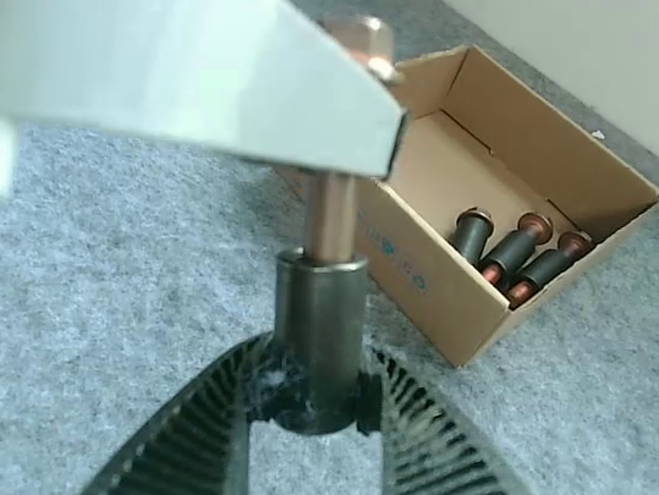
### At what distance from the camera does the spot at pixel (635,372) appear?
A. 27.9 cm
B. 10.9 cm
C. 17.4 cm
A

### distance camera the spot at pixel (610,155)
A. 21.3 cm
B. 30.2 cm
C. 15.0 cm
B

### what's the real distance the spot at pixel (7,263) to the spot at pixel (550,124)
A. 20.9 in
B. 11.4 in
B

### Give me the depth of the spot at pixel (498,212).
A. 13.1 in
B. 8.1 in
A

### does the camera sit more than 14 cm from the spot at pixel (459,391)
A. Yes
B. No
A

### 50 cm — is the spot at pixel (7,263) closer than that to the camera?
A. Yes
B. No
A

